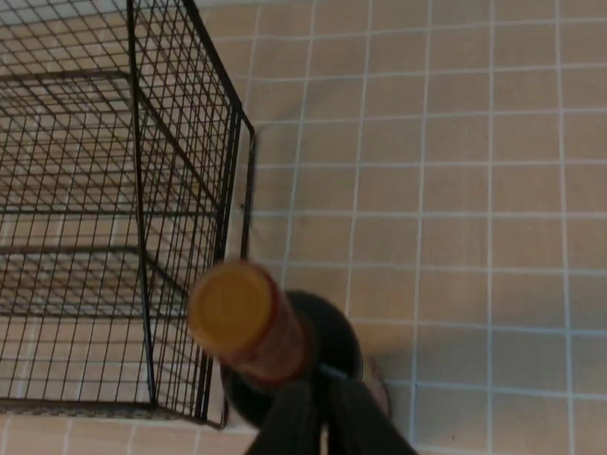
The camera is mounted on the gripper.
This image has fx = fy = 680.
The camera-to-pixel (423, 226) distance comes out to 487 mm.
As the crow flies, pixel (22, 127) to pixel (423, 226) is 363 mm.
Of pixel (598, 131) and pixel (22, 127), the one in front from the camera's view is pixel (598, 131).
